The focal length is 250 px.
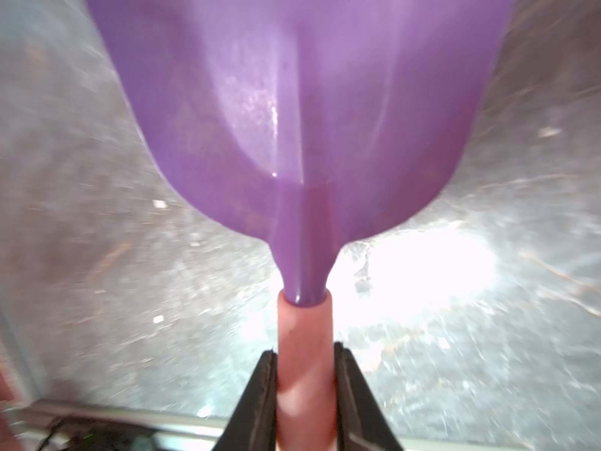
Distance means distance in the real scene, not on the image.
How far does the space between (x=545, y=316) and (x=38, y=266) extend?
0.489m

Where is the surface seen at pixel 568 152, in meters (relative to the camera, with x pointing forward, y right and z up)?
(0.119, 0.129, 0.033)

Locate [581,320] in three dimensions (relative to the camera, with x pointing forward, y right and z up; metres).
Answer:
(0.136, 0.153, -0.048)

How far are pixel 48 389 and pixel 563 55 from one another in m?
0.665

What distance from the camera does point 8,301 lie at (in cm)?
36.6

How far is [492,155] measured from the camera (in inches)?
5.10

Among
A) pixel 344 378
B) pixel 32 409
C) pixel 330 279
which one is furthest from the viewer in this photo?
pixel 32 409

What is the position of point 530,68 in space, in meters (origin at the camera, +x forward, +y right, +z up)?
(0.115, 0.108, 0.068)

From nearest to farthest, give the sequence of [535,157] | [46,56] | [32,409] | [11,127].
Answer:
[535,157] < [46,56] < [11,127] < [32,409]

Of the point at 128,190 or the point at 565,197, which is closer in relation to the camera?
the point at 565,197

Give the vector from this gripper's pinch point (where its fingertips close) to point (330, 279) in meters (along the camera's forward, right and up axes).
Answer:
(0.085, 0.020, 0.013)

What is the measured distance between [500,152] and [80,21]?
0.988 feet

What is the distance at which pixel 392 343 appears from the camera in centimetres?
17.9

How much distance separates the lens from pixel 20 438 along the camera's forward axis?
50.1 centimetres

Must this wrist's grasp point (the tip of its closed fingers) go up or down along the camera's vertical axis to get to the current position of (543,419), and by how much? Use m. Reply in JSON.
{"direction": "down", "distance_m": 0.064}

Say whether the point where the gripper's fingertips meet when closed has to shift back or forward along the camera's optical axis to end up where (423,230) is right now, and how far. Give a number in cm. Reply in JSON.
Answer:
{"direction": "forward", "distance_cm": 5.5}

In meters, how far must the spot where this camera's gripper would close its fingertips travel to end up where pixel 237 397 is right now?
0.200

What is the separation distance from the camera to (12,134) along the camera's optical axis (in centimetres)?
26.0

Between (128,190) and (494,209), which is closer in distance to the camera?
(494,209)

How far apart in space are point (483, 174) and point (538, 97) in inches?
1.51

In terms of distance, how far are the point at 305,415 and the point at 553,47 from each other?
0.564ft

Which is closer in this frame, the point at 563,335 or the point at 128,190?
the point at 563,335

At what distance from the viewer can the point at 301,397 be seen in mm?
69

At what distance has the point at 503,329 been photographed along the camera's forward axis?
0.495ft

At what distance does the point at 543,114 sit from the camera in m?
0.118

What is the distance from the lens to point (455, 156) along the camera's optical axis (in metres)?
0.135

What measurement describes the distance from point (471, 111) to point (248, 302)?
19.5cm
